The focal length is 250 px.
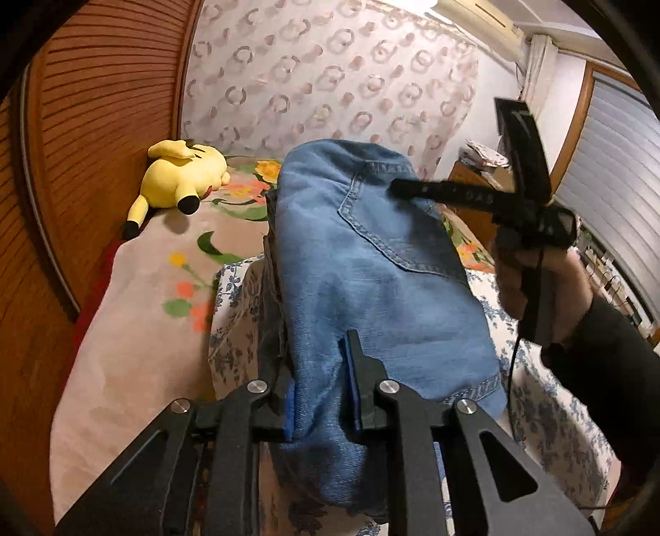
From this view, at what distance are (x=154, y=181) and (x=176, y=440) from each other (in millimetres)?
732

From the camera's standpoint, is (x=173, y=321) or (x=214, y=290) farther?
(x=214, y=290)

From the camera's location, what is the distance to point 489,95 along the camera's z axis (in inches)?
55.18

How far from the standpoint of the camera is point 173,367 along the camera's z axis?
359mm

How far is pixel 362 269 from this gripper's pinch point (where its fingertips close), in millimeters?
47

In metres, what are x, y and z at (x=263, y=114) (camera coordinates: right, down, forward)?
(-0.413, -1.117, 1.448)

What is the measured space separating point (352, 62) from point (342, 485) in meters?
1.953

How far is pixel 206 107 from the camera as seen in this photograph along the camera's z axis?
52.35 inches

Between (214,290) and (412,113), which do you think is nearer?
(214,290)

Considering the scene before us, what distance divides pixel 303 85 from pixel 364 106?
1.482 ft

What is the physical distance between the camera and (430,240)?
180 millimetres

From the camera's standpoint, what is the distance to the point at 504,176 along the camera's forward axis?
1451 mm

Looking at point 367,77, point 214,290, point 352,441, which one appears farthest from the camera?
point 367,77

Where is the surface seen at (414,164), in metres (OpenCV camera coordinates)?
(0.718, -0.922, 1.838)

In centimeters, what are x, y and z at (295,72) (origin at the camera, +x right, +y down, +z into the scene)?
(-19.1, -135.5, 127.7)

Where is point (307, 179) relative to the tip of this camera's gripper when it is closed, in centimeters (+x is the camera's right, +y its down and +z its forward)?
(-1.3, -11.1, 5.5)

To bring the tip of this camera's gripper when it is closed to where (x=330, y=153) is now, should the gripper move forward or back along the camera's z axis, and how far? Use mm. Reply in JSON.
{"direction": "forward", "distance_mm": 79}

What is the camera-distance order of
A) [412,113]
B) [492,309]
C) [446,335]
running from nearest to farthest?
[446,335]
[492,309]
[412,113]

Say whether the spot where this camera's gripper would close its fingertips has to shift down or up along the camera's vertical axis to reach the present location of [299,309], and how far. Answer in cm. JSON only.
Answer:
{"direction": "up", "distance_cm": 2.2}

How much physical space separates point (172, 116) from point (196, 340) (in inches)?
31.47

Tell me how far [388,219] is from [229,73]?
5.852 feet

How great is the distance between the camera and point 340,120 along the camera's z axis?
1565 millimetres

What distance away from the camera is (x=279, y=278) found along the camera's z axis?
0.125 meters

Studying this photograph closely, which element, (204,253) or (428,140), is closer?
(204,253)

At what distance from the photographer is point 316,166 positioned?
0.197 metres

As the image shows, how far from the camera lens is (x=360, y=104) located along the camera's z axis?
1496 millimetres

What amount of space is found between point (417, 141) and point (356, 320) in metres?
2.044
